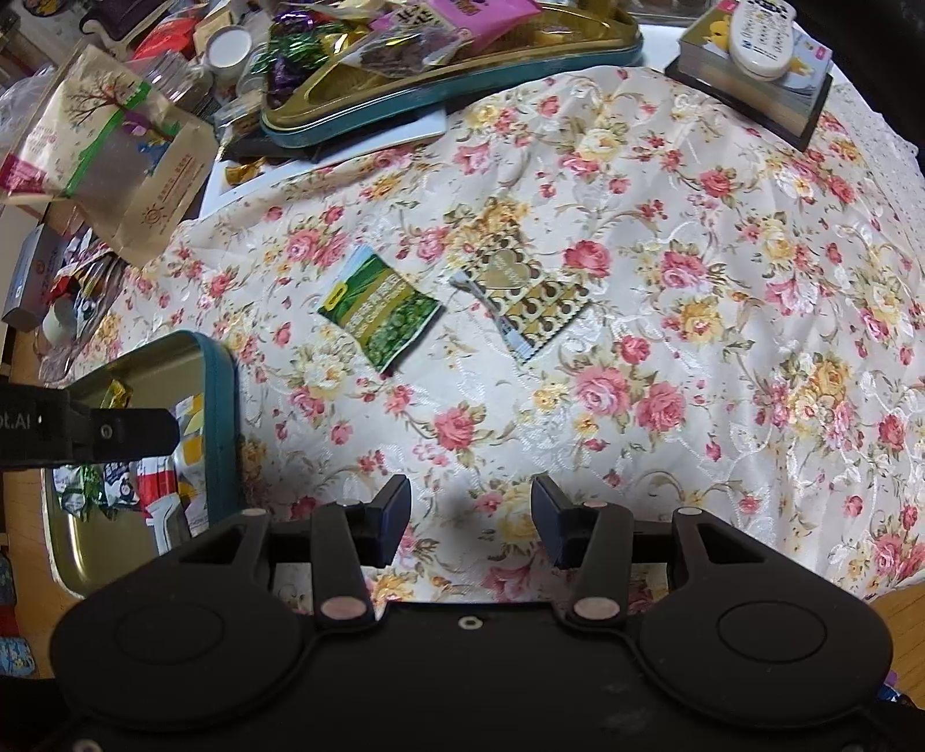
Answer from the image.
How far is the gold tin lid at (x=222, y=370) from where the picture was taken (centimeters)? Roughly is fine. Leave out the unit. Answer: 26
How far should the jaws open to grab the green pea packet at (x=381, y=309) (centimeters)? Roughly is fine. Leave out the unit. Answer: 5
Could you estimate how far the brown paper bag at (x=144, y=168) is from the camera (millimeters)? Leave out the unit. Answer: 272
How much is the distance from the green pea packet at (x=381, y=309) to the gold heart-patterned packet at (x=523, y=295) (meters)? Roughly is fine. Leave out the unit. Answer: 0.08
